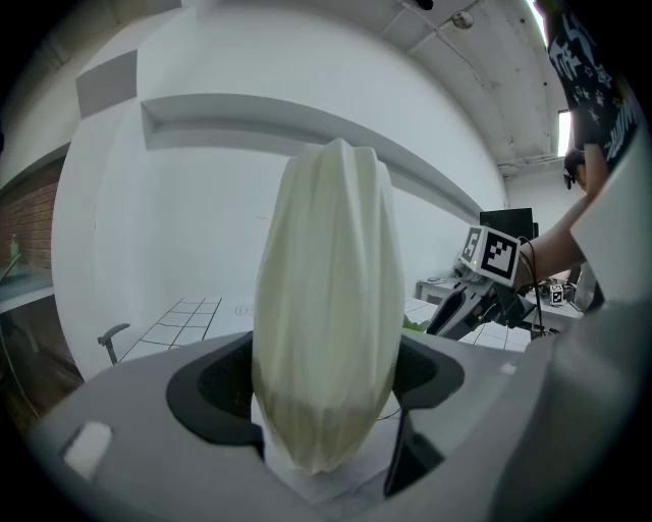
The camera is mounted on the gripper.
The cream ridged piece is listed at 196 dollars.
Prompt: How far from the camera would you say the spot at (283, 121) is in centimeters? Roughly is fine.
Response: The camera is separated from the spot at (283, 121) by 53 centimeters.

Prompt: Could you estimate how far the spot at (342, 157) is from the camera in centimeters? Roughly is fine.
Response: In camera coordinates, the spot at (342, 157) has a depth of 7 centimeters.

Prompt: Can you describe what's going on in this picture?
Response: A wide-angle camera looks out over a gripper with a tall, ridged, cream-coloured object between its dark fingers. Behind it is a white room with a grid-lined white surface. On the right, a person in a dark patterned top is near a device with a black-and-white marker cube.

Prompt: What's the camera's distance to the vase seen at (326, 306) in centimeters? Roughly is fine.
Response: The distance between the lens and the vase seen at (326, 306) is 7 centimeters.

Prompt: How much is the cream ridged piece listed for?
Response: 196 dollars

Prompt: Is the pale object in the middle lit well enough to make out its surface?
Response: Yes, its ridges are clearly visible

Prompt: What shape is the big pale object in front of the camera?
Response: Tall and rounded, with twisting vertical ridges

